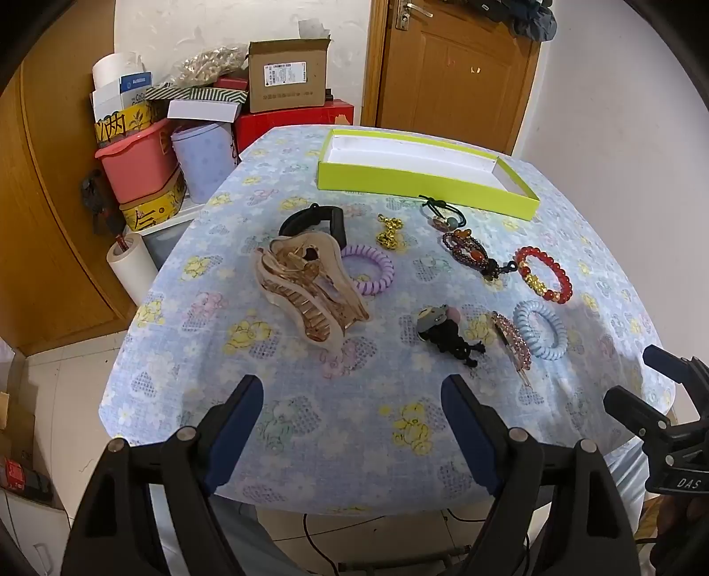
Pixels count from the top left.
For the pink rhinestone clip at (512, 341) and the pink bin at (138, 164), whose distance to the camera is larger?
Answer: The farther one is the pink bin.
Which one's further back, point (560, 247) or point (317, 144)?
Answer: That would be point (317, 144).
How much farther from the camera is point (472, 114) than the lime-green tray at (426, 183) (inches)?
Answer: Something like 27.5 inches.
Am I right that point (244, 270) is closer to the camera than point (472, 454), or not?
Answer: No.
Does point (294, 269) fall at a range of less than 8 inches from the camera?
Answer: Yes.
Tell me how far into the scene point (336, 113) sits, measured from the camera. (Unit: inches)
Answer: I'd estimate 29.5 inches.
